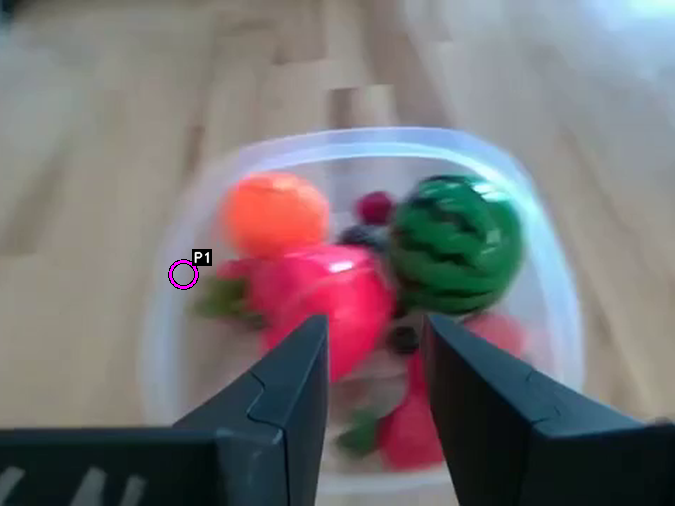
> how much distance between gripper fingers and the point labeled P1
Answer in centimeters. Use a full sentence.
From the end effector fingertips to the point labeled P1 it is 16.7 centimeters.
